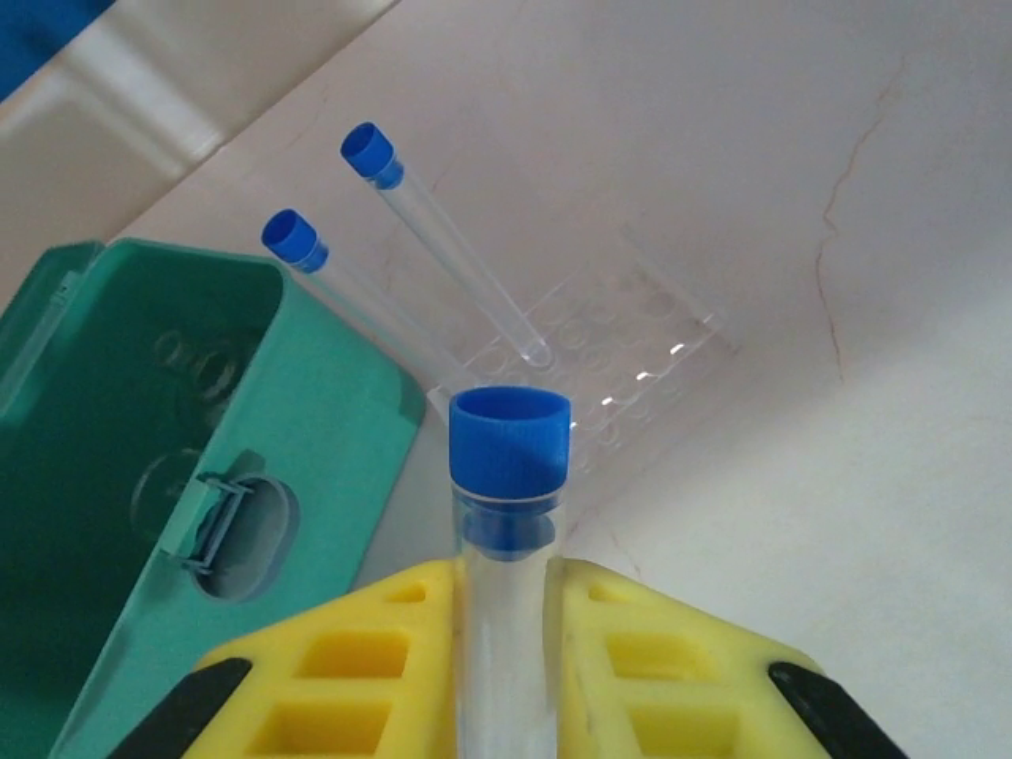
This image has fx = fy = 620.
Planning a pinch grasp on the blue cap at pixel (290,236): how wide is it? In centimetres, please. About 1.5cm
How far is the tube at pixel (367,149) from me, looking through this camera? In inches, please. About 7.9in
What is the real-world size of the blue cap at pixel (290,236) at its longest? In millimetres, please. About 22mm
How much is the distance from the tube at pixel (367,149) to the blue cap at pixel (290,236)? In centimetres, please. About 3.8cm
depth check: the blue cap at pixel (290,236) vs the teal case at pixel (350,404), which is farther The teal case
